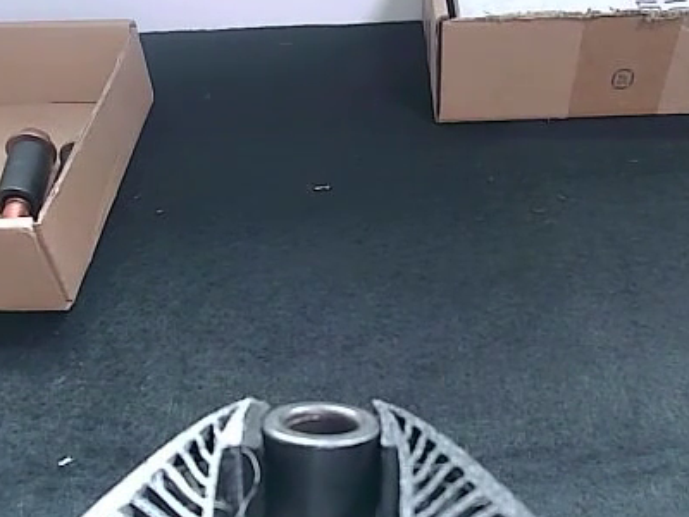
**Question:** Identify the one closer to the camera: the surface at (281, 42) or the surface at (80, 219).
**Answer:** The surface at (80, 219) sits closer.

**Question:** Which lies at a shorter distance from the camera: the surface at (412, 381) or the surface at (558, 100)?
**Answer:** I'd say the surface at (412, 381).

**Question:** Need depth of the surface at (2, 43) from the camera.
**Answer:** The depth is 0.387m.

**Question:** Roughly how far is the surface at (440, 111) from the surface at (2, 43) in the actual scene?
**Answer:** My estimate is 0.216m.

**Question:** camera to the surface at (440, 111) distance pls
**Answer:** 0.381m.

